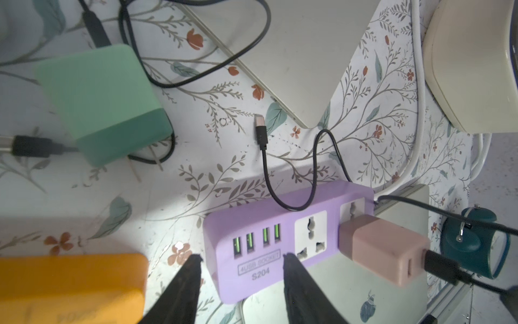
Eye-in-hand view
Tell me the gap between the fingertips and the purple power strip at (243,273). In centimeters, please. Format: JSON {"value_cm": 2.6}
